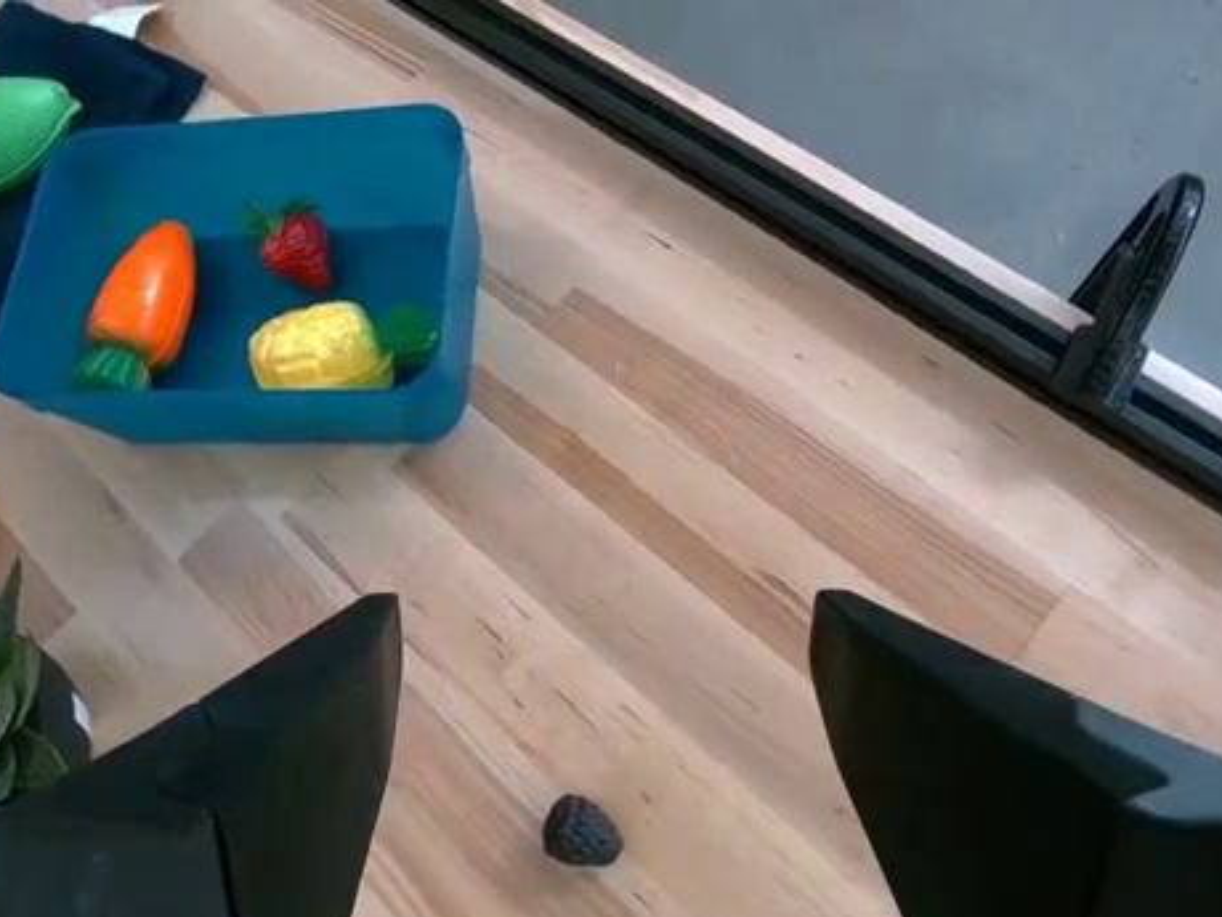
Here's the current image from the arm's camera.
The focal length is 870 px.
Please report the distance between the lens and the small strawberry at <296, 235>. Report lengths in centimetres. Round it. 38cm
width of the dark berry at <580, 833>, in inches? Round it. 1in
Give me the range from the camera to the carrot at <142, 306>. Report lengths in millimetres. 373mm
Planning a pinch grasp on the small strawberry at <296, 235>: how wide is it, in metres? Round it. 0.03m
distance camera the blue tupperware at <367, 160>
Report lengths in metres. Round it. 0.37m
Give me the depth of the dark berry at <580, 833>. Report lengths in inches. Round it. 11in
